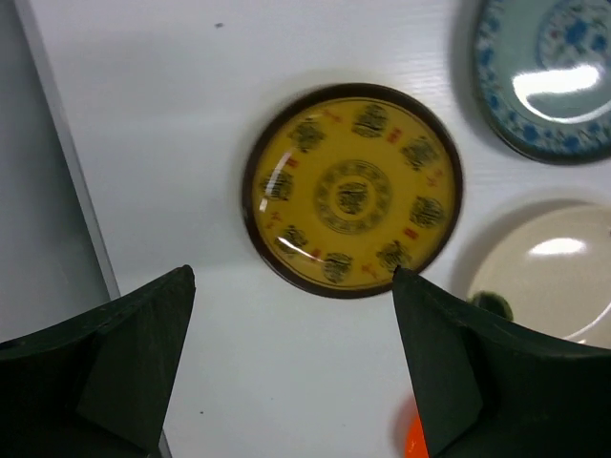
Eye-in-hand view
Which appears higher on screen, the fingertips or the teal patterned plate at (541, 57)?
The teal patterned plate at (541, 57)
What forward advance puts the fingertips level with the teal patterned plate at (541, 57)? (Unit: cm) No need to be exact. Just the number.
15
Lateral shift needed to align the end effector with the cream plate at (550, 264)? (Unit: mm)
right by 193
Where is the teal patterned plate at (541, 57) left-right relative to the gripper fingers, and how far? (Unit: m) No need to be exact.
right by 0.15
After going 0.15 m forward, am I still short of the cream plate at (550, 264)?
No
